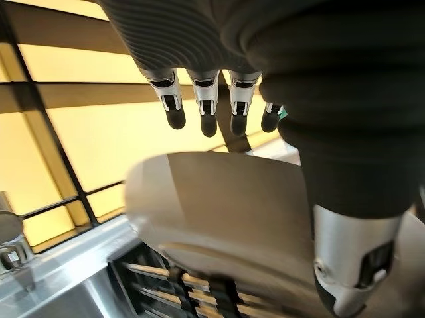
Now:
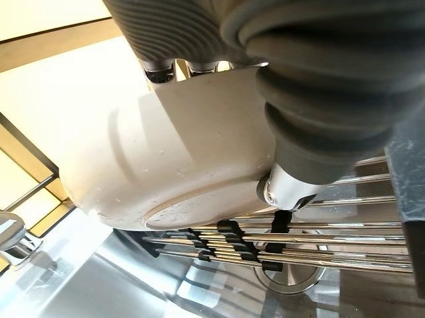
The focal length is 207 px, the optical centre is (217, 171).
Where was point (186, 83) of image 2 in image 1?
moved
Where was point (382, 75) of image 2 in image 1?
on the gripper
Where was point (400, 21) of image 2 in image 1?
on the gripper
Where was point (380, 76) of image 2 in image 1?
on the gripper
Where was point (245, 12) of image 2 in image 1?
on the gripper
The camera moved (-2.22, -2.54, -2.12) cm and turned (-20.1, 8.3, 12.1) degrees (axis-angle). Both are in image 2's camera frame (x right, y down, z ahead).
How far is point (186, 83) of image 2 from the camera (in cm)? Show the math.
In image 1: it moved, so can't triangulate
Depth ≈ 9.0 cm
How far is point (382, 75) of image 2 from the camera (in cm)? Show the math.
In image 1: it moves with the camera, so can't triangulate
Depth ≈ 4.5 cm
